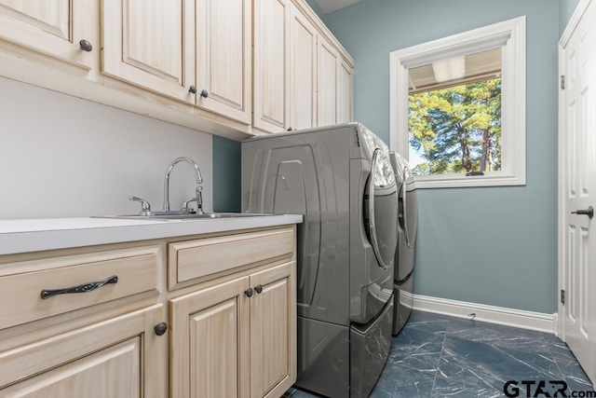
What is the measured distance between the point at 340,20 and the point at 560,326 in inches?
129

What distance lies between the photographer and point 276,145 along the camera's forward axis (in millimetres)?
1645

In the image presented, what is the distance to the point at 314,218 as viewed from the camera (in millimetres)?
1528

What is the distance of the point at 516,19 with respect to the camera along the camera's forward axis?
2373mm

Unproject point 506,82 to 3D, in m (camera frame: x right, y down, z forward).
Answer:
(1.71, -0.96, 2.46)

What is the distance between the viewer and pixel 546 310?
2266 millimetres

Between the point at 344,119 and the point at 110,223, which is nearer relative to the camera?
the point at 110,223

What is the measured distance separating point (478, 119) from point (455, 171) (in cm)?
48

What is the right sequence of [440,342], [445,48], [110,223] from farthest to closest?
[445,48], [440,342], [110,223]

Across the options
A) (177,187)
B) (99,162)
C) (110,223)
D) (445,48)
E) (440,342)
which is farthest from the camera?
(445,48)

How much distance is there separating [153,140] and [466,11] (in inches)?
109

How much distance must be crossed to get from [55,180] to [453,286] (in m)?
2.80

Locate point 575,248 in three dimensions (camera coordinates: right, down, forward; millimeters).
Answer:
(1747, 311, 1887)

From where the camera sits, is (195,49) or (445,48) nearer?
(195,49)

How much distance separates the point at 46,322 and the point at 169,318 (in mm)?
308

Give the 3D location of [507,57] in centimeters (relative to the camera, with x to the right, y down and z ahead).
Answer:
(172, -116, 245)

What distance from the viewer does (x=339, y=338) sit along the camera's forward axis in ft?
4.72

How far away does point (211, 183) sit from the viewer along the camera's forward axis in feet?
6.07

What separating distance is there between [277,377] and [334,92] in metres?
2.18

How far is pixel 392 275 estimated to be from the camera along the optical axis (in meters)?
1.90

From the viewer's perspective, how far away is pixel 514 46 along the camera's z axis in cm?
239

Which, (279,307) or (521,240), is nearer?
(279,307)

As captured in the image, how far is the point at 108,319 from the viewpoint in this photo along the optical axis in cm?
74
